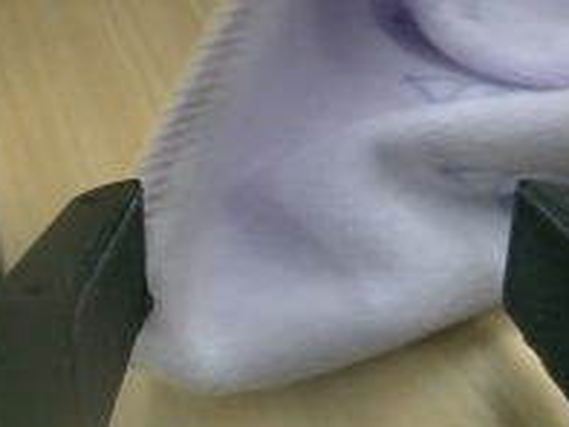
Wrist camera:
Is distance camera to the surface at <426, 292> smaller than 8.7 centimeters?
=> No
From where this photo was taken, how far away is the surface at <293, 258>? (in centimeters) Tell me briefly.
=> The estimated depth of the surface at <293, 258> from the camera is 11.9 centimeters.
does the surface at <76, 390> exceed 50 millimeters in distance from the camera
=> Yes
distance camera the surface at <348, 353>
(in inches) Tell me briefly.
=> The camera sees the surface at <348, 353> at a depth of 5.0 inches.
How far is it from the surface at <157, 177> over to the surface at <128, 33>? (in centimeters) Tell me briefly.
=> Measured point to point, the surface at <157, 177> and the surface at <128, 33> are 12.3 centimeters apart.
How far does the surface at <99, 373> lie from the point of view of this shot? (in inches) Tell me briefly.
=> The z-distance from the camera to the surface at <99, 373> is 3.0 inches.
